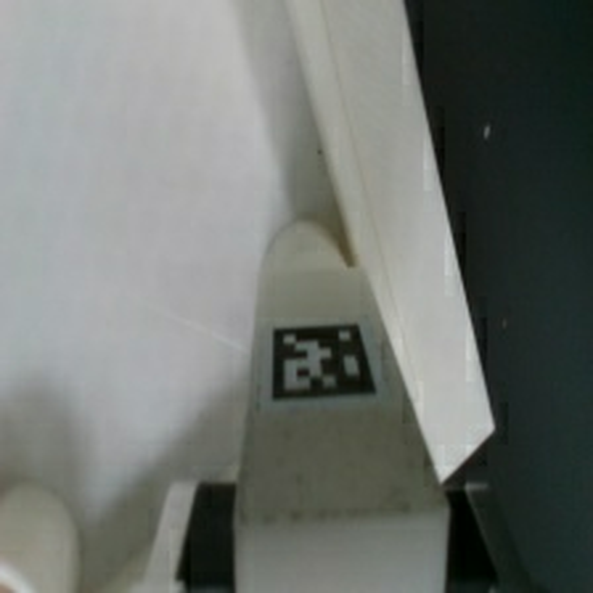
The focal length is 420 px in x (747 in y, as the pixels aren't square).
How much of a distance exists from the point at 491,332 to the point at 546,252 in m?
0.03

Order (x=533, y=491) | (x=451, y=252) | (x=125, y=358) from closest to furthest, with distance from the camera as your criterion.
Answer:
(x=451, y=252) < (x=125, y=358) < (x=533, y=491)

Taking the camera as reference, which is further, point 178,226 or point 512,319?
point 512,319

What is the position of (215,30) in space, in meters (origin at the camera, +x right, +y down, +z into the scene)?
(-0.027, -0.047, 0.133)

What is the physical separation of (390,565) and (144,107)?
0.11 metres

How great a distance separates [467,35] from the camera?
0.14 meters

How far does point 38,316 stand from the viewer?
142 millimetres

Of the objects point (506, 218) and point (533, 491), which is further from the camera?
point (533, 491)

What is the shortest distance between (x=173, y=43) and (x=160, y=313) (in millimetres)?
51

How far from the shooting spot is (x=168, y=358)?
0.490 feet

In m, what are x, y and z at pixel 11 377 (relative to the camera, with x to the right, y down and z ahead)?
(-0.100, 0.017, 0.145)

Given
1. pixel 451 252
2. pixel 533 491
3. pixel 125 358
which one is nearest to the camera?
pixel 451 252

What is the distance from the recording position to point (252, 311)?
15.0cm

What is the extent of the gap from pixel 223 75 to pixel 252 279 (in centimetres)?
4.0

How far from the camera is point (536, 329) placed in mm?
166

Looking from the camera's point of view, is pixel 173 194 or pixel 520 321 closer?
pixel 173 194

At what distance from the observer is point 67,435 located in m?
0.15

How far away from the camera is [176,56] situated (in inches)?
5.26

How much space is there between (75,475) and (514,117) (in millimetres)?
175

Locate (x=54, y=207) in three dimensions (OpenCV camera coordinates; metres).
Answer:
(-0.081, -0.015, 0.137)

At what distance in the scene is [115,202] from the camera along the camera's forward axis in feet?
0.46

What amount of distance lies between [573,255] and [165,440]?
0.16 metres

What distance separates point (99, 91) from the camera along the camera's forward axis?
0.13m
